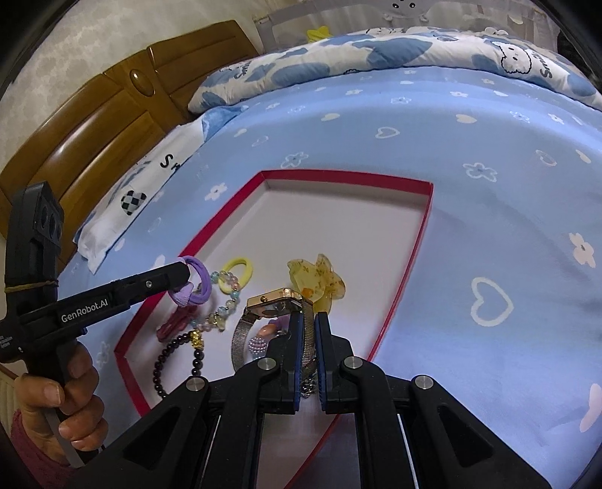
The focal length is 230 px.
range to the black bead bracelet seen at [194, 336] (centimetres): 17.6
